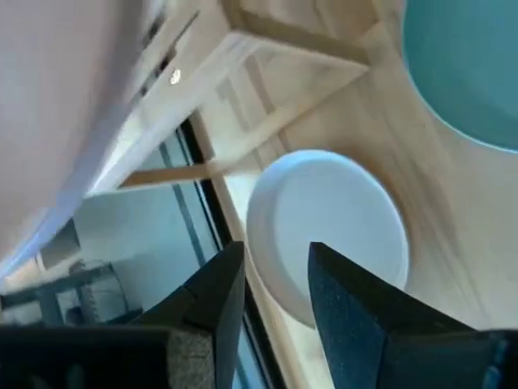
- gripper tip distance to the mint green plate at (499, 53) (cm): 23.4
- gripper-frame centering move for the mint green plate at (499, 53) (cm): right 15.9, up 6.7
